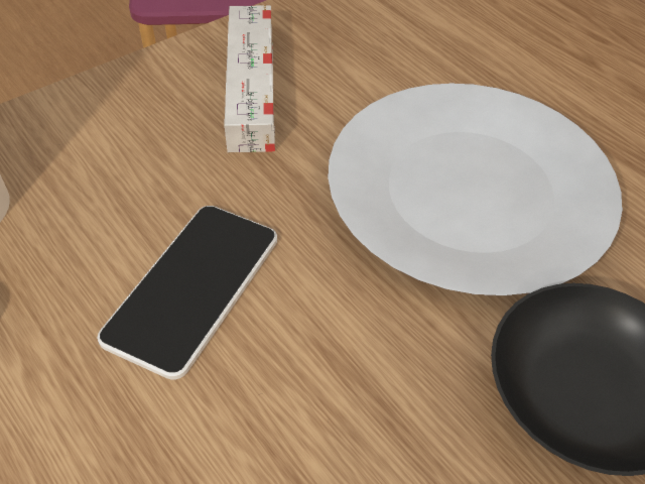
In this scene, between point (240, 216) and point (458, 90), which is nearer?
point (240, 216)

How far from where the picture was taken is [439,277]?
1.909 feet

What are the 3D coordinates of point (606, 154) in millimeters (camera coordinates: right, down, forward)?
(281, -86, 704)

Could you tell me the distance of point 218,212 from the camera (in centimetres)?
63.6

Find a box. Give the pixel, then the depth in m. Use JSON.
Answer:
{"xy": [249, 81], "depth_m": 0.709}

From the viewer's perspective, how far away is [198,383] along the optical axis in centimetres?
53.9

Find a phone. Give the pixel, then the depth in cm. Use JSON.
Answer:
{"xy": [187, 292], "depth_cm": 58.1}

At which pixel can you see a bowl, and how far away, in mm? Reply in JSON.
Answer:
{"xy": [600, 379], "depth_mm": 540}

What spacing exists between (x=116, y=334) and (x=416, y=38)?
48.1 centimetres

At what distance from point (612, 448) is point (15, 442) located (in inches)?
16.40

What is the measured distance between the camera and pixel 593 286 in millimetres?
558

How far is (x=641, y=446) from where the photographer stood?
0.499 meters

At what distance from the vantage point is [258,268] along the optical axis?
60.4 centimetres

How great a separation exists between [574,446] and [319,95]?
1.407ft

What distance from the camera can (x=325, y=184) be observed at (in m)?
0.672

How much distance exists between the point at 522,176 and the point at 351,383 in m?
0.274

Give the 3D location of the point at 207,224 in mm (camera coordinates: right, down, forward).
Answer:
(-99, -15, 627)

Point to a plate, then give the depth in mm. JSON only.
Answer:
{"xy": [475, 189], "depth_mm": 665}

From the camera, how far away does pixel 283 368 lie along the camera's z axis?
21.56 inches

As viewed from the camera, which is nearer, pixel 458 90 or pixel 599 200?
pixel 599 200
